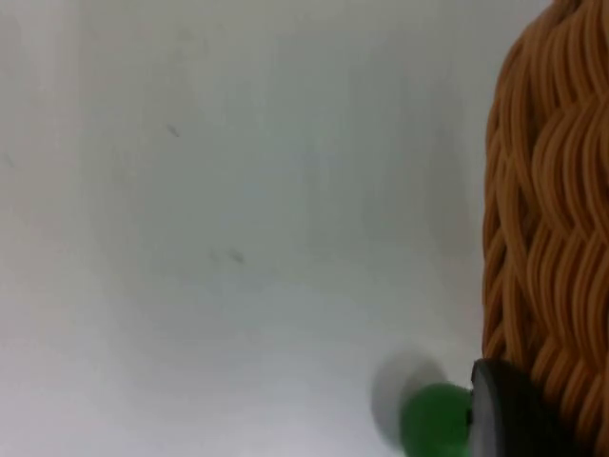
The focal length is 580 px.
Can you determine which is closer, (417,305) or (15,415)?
(15,415)

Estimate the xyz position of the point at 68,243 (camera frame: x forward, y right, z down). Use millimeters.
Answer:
(236, -96, 2)

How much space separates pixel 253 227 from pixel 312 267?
0.033 meters

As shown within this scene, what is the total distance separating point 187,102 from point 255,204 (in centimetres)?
5.2

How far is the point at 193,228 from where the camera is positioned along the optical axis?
25.2 cm

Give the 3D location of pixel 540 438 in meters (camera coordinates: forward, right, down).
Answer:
(0.083, 0.033, 0.028)

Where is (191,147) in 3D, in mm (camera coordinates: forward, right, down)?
(252, -50, -40)

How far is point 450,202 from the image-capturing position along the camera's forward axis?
292mm

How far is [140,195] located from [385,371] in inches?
5.47

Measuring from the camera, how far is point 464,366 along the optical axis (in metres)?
0.293

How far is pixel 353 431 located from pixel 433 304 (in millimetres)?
72

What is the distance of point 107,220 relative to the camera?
24.0 centimetres

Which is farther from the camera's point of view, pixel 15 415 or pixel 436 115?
pixel 436 115

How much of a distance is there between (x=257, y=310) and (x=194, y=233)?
0.044 m

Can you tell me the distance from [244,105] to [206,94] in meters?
0.017

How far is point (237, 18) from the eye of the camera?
0.258 meters

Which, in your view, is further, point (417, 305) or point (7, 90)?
point (417, 305)

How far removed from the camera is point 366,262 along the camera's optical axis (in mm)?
276

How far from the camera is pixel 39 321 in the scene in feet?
0.760

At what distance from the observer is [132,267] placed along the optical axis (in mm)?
243

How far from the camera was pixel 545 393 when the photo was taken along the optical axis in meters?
0.099
